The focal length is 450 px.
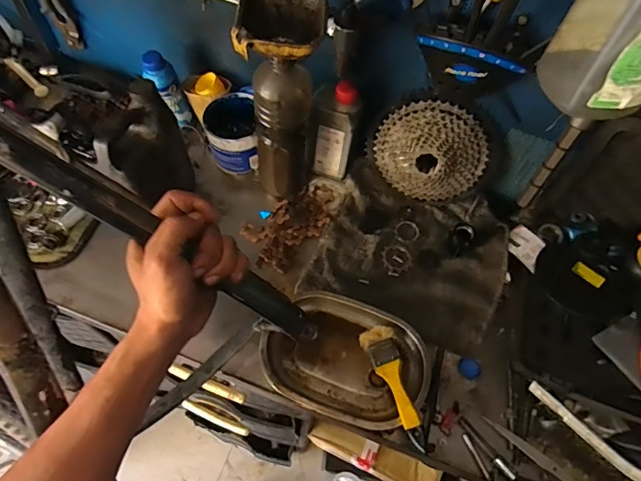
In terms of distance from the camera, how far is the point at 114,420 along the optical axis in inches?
13.85

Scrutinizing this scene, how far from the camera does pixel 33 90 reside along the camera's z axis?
0.797m

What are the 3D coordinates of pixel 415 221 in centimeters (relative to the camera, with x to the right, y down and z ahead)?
(15.5, -3.1, 73.2)

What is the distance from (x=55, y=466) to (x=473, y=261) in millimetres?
584

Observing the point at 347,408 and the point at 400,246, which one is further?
the point at 400,246

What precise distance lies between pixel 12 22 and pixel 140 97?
1.401 feet

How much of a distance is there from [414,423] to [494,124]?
41.5cm

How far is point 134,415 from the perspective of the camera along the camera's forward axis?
1.198ft

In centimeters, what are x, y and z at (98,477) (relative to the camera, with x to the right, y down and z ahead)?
(-17.2, 18.4, 34.7)

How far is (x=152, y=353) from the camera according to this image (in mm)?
366

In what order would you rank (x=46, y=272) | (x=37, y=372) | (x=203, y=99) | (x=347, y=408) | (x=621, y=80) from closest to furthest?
(x=621, y=80)
(x=37, y=372)
(x=347, y=408)
(x=46, y=272)
(x=203, y=99)

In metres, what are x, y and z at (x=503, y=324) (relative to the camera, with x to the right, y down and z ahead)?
(0.265, 0.122, 0.648)

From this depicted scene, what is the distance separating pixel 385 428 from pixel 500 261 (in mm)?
301

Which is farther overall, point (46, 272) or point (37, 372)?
point (46, 272)

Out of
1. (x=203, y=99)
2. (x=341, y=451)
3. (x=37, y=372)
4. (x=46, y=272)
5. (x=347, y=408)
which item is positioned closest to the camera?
(x=37, y=372)

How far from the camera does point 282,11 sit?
50.8 cm

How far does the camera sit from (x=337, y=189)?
2.491 feet

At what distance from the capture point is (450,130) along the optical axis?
63.2 cm

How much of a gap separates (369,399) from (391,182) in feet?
1.103

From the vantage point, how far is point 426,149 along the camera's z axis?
2.113 feet

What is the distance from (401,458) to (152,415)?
2.046ft

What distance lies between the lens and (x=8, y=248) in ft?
1.450

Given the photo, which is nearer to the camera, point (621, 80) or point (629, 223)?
point (621, 80)
